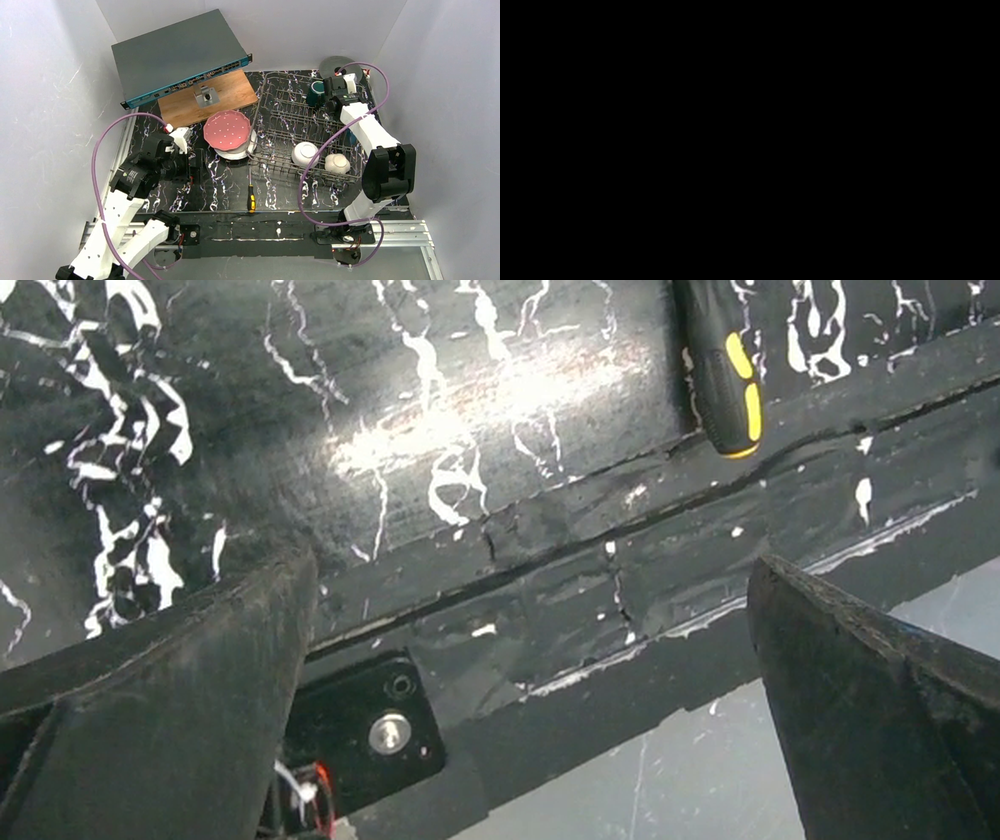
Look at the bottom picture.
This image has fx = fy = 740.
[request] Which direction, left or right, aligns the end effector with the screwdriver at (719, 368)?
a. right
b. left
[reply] a.
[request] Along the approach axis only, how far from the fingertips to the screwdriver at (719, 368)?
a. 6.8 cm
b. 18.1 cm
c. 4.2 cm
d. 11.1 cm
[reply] b.
